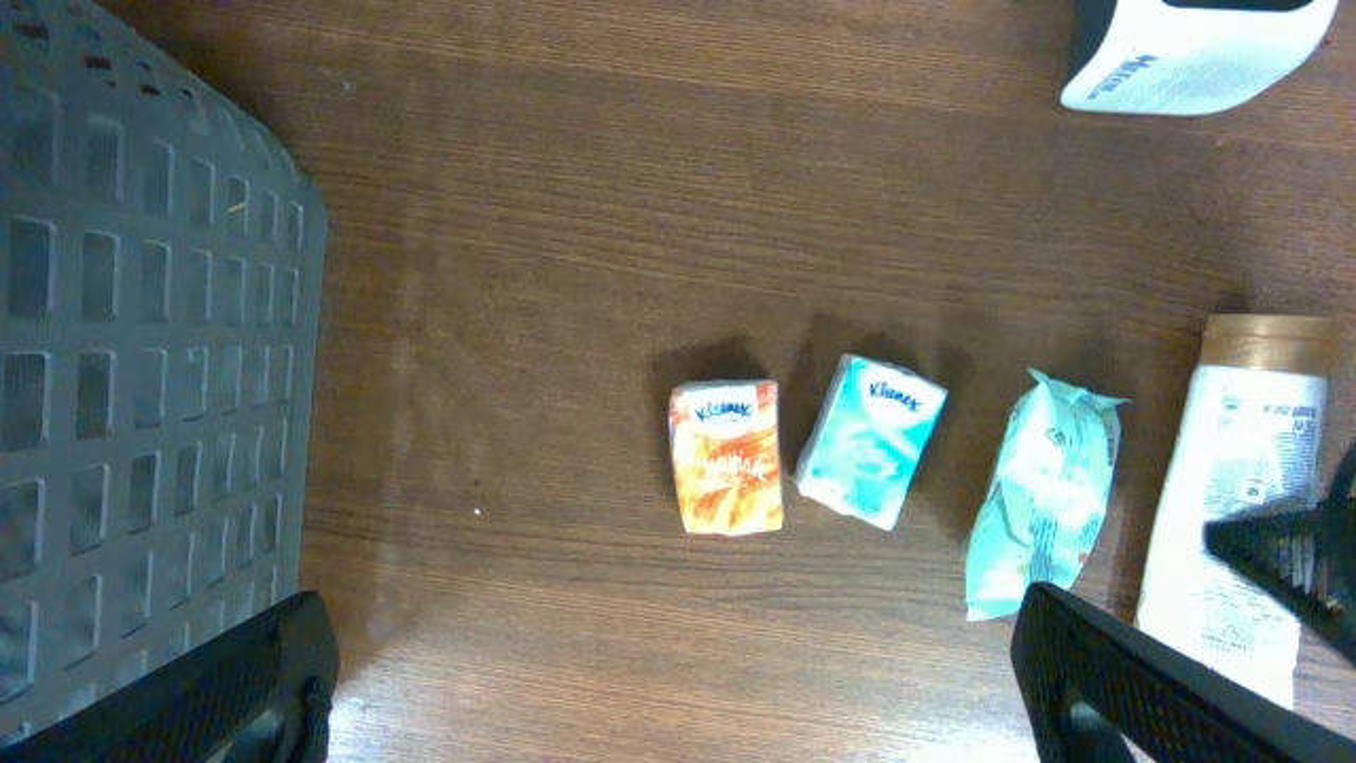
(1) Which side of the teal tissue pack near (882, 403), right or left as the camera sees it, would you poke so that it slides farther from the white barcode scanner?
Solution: Right
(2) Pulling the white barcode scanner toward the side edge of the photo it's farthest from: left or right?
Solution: Left
